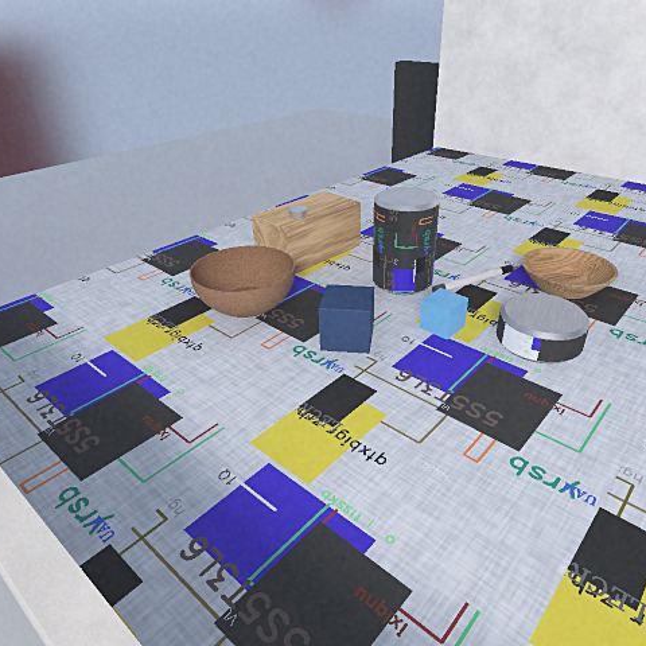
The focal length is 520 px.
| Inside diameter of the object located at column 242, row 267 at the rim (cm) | 11.3 |
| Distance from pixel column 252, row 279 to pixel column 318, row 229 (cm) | 10.8 |
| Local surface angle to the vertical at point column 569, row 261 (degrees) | 39 |
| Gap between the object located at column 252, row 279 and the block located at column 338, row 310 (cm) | 4.8 |
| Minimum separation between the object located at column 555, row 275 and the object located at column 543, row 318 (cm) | 4.0 |
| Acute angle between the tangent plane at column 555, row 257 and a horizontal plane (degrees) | 52 |
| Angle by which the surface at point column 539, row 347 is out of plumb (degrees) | 0 |
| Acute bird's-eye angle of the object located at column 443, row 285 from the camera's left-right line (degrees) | 26 |
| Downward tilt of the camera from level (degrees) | 32 |
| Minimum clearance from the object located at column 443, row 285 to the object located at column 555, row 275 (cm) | 1.8 |
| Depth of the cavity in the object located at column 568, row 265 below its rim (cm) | 2.5 |
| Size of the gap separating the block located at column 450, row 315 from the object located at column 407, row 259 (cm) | 4.8 |
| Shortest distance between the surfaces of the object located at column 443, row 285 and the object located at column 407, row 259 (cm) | 0.5 |
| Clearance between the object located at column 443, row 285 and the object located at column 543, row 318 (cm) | 8.5 |
